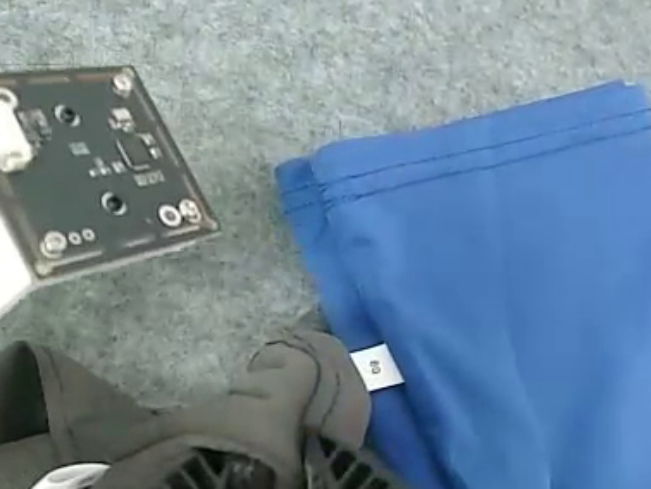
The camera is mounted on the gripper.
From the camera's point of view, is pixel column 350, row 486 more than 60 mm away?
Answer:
Yes.
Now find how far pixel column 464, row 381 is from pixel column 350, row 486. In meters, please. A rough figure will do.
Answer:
The vector from pixel column 350, row 486 to pixel column 464, row 381 has a length of 0.14 m.
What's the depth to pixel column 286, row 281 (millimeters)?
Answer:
The camera is separated from pixel column 286, row 281 by 265 mm.
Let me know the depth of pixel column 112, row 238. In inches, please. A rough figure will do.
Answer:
The distance between the lens and pixel column 112, row 238 is 6 in.
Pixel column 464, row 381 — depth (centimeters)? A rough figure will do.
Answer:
In this image, the depth of pixel column 464, row 381 is roughly 24 cm.
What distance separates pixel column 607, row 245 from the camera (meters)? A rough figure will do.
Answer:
In camera coordinates, pixel column 607, row 245 has a depth of 0.29 m.
